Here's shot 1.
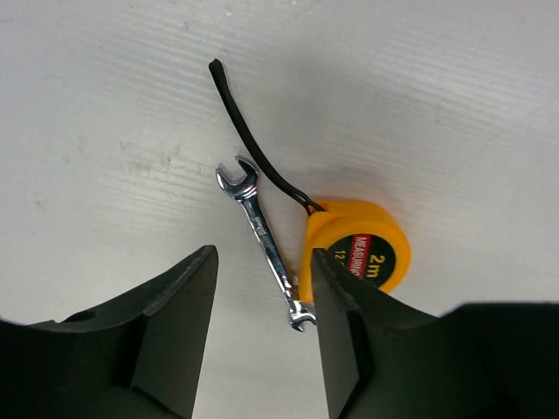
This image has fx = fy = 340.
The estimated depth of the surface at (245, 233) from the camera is 18.9cm.
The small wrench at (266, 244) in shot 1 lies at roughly 19.0cm from the camera.
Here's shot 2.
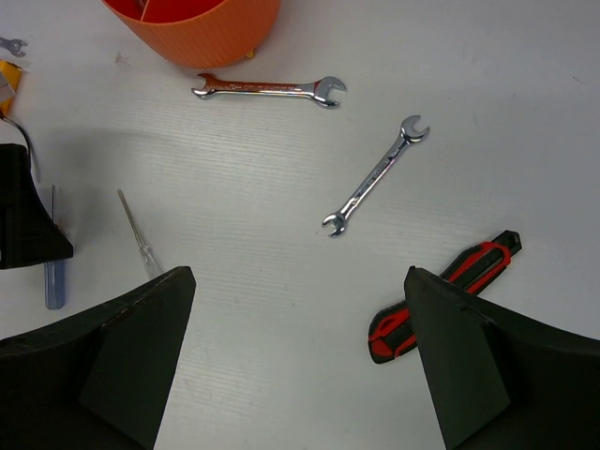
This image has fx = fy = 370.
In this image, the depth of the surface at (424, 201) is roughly 33.0cm.
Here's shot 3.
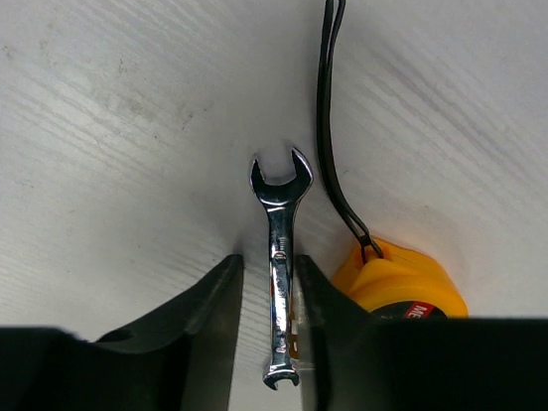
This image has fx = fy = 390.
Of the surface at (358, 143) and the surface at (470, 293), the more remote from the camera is the surface at (470, 293).
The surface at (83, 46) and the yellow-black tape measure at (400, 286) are 12.2cm apart.
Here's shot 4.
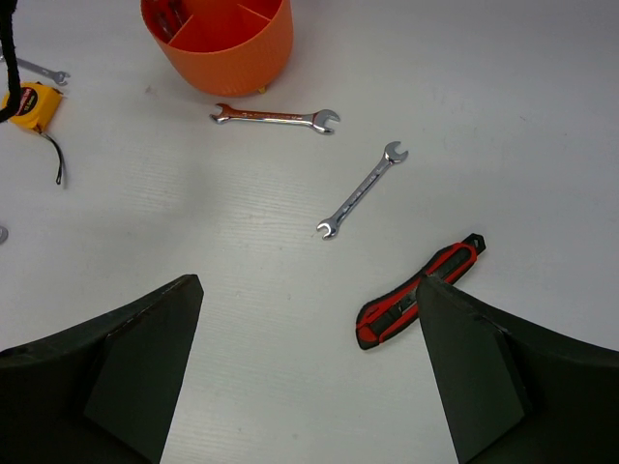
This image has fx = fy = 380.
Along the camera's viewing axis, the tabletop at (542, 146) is 40.4cm out.
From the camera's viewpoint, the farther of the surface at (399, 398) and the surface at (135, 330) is the surface at (399, 398).
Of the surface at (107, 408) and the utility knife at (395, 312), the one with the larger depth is the utility knife at (395, 312).
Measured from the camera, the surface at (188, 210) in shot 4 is 42.2cm away.
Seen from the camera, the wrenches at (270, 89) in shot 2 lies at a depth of 35.4cm.
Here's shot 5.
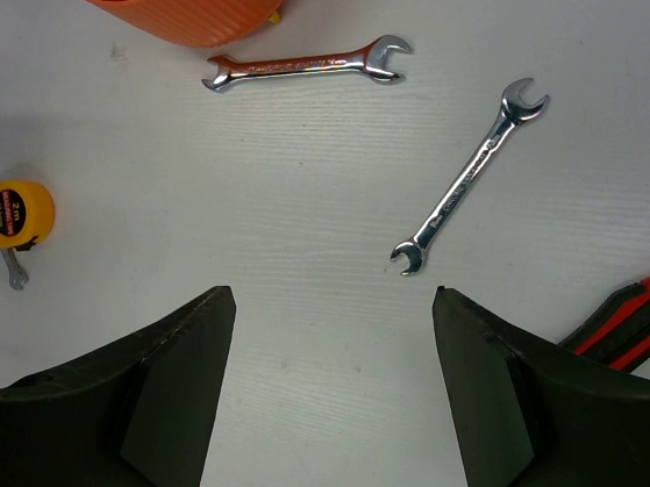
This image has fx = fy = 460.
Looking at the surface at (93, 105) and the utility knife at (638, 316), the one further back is the surface at (93, 105).
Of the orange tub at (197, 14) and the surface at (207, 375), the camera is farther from the orange tub at (197, 14).
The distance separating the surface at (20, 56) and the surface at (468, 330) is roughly 45.6cm.
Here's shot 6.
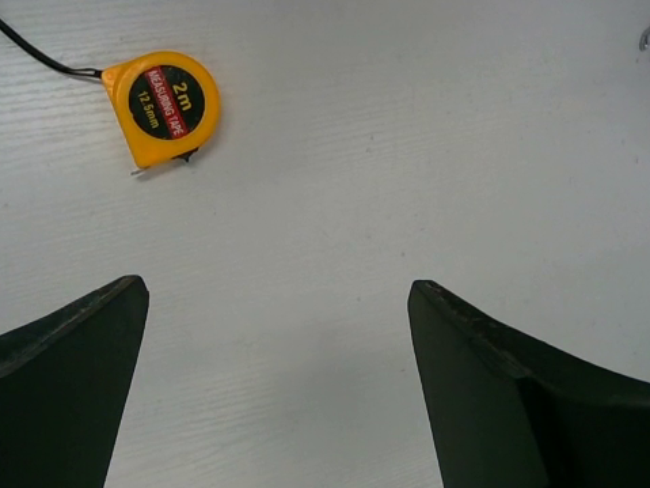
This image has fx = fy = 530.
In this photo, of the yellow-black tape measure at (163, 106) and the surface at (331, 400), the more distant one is the surface at (331, 400).
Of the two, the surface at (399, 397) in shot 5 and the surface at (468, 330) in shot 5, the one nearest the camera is the surface at (468, 330) in shot 5.
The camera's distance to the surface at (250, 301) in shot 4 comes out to 39.2cm.
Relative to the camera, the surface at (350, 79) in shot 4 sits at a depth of 44.3cm.
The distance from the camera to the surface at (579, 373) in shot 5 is 7.6cm.
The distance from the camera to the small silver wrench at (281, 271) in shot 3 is 14.2cm.
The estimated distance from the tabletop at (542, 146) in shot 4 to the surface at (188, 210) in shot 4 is 39.0cm.
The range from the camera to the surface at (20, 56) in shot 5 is 39.6cm.
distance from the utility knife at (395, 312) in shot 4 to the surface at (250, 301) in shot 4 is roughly 14.5cm
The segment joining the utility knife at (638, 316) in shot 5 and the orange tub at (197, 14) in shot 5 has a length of 28.7cm.
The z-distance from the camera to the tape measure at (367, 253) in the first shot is 17.2cm.
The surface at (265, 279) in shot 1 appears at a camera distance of 20.4cm.
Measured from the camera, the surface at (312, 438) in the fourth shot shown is 35.5cm away.
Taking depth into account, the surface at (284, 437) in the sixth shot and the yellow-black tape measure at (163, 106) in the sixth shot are 20.4cm apart.
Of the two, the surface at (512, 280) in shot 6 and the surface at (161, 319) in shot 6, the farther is the surface at (512, 280) in shot 6.
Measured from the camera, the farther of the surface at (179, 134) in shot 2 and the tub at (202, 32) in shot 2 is the surface at (179, 134) in shot 2.
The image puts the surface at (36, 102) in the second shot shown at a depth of 39.0cm.
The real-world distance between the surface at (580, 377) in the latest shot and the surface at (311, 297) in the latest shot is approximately 24.5cm.
